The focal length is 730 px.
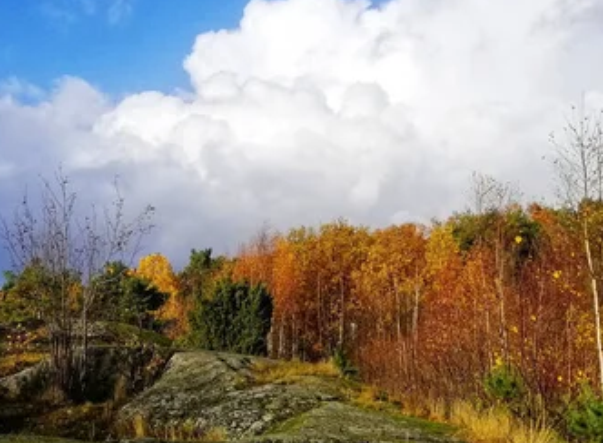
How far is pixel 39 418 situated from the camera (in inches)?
620

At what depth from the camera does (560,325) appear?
22.8m

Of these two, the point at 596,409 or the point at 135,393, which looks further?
the point at 135,393

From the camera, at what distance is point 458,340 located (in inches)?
913

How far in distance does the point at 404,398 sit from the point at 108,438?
5954 mm

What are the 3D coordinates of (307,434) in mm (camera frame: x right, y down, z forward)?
(70, 2956, 10383)

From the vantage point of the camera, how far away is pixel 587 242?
57.4 ft

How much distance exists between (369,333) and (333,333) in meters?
20.2

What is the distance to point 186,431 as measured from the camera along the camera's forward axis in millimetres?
14195

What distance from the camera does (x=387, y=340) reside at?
30.9 metres

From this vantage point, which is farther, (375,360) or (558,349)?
(375,360)

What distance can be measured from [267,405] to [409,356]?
30.6 ft

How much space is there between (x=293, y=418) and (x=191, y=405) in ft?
10.5

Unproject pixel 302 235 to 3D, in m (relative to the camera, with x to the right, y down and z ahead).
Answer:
(0.01, 1.33, 73.19)

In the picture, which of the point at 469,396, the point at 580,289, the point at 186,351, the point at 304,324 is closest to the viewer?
the point at 469,396

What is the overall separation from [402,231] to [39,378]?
187 feet

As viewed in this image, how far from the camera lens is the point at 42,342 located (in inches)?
908

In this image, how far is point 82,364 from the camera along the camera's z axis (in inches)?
684

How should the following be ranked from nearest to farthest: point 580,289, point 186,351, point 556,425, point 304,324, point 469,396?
point 556,425 < point 469,396 < point 186,351 < point 580,289 < point 304,324

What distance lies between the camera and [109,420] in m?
15.7

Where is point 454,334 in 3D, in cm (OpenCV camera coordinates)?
(485, 360, 2399)

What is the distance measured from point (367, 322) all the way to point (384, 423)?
35.5 metres

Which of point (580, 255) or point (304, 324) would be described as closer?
point (580, 255)
